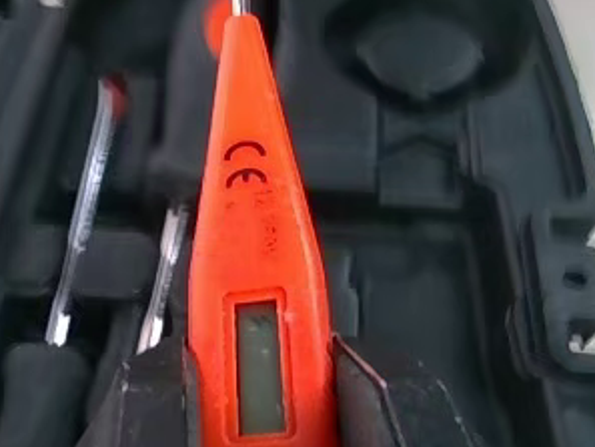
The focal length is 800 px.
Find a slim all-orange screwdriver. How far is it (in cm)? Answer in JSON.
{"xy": [247, 361], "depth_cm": 8.9}
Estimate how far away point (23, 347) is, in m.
0.173
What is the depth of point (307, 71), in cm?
21.4
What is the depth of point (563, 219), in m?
0.174
